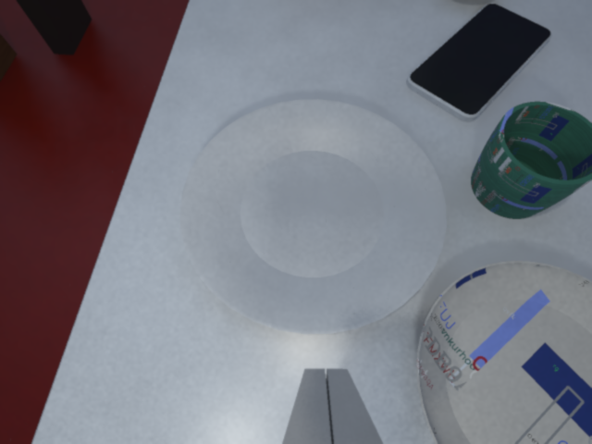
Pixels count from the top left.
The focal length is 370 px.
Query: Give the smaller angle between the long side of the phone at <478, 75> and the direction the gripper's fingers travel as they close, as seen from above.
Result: 47 degrees.
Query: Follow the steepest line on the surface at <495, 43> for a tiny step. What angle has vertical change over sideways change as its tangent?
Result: 0 degrees.
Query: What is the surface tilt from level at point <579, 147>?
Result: 88 degrees.
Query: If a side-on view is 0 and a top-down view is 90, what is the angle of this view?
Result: 64 degrees.
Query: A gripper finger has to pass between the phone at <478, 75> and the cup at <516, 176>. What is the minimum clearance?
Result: 4.0 cm.
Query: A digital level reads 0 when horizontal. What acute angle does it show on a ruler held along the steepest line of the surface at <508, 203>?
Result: 83 degrees.
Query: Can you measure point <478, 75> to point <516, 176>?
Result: 15.5 cm.
